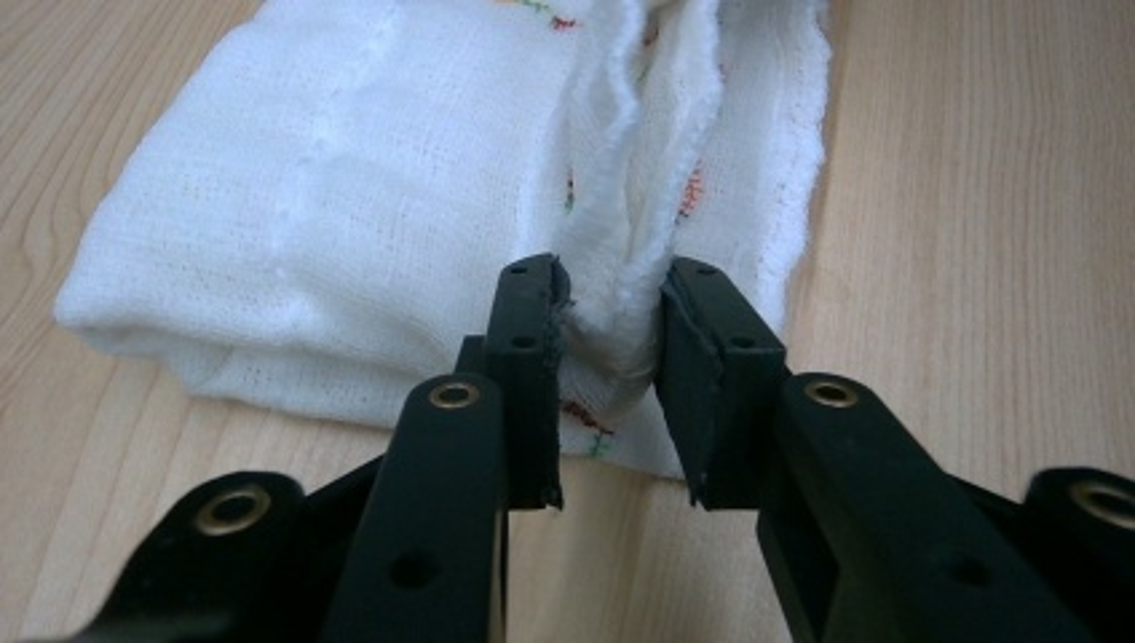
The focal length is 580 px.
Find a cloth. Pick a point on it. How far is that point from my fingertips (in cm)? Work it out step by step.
Where the fingertips would meet: pixel (593, 296), depth ≈ 10.8 cm
Cloth: pixel (394, 143), depth ≈ 12.3 cm
Ahead = object depth − fingertip depth = 12.3 − 10.8 = 1.5 cm
Right of the fingertips ≈ -4.1 cm
Down from the fingertips ≈ -3.3 cm
Distance = √(ahead² + right² + down²) = √(1.5² + (-4.1)² + (-3.3)²) = 5.5 cm
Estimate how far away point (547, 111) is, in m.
0.126
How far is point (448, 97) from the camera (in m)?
0.130
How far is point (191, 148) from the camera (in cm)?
12.4
